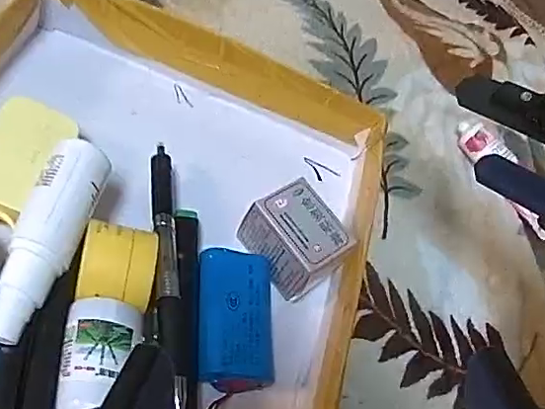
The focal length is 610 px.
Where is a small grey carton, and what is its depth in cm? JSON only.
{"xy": [296, 227], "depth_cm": 29.0}
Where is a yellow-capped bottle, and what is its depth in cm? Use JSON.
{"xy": [103, 308], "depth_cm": 23.3}
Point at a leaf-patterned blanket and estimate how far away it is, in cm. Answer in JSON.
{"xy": [425, 318], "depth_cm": 34.5}
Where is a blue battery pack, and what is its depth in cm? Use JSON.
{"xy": [234, 311], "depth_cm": 27.2}
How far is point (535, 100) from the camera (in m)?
0.232
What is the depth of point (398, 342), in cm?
32.8
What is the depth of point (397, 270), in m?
0.357
